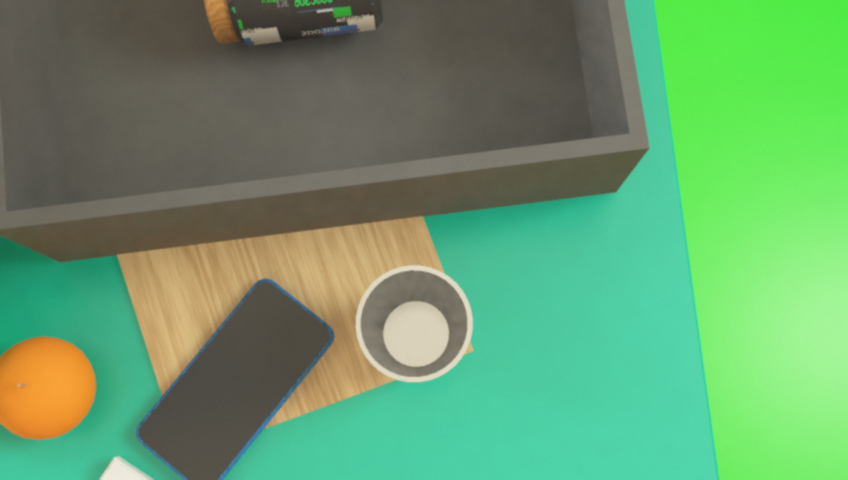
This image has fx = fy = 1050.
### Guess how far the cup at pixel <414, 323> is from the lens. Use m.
0.732m

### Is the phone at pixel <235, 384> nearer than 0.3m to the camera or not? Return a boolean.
False

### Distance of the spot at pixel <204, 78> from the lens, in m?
0.769m

